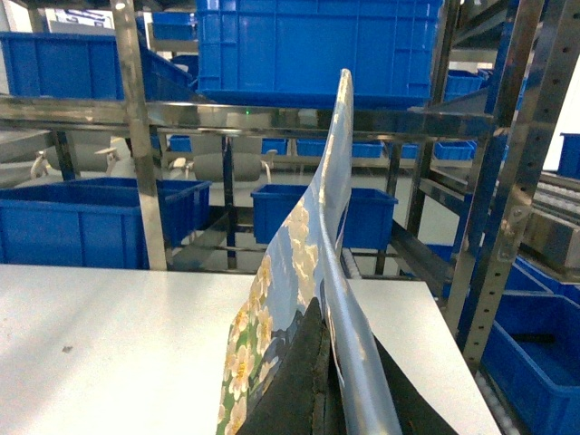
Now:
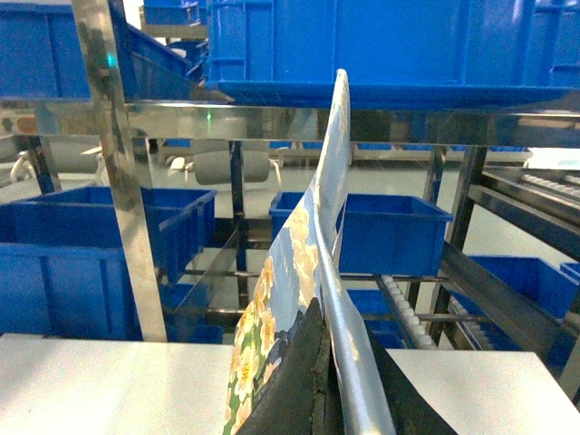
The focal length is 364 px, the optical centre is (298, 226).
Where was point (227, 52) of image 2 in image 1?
[209, 72]
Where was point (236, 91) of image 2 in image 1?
[216, 96]
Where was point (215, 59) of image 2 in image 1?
[202, 76]
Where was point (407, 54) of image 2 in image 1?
[320, 74]
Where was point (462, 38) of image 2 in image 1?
[353, 64]
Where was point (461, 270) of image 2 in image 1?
[406, 245]
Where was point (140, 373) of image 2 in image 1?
[147, 288]
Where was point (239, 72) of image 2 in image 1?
[216, 84]
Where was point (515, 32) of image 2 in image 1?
[385, 60]
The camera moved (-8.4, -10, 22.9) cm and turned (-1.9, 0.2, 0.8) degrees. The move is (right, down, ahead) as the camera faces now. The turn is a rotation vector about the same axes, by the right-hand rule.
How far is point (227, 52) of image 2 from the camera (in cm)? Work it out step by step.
Match in image 1: (209, 72)
Lens distortion: small
Corrected for the turn = (209, 72) rotated by (1.9, -0.2, -0.8) degrees = (204, 59)
Parallax in x = 204 - 227 = -23 px
Pixels from centre = 204 - 298 = -94 px
Depth = (focal length * move right - pixels from centre * move ahead) / parallax = (364 * (-8.4) - (-94) * 22.9) / (-23) = (-3057.6 - (-2152.6)) / (-23) = -905 / (-23) = 39.3 cm
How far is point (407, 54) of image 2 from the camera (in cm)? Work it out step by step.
Match in image 1: (320, 74)
Lens distortion: small
Corrected for the turn = (320, 74) rotated by (1.9, -0.2, -0.8) degrees = (317, 59)
Parallax in x = 317 - 407 = -90 px
Pixels from centre = 317 - 298 = 19 px
Depth = (focal length * move right - pixels from centre * move ahead) / parallax = (364 * (-8.4) - 19 * 22.9) / (-90) = (-3057.6 - 435.1) / (-90) = -3492.7 / (-90) = 38.8 cm
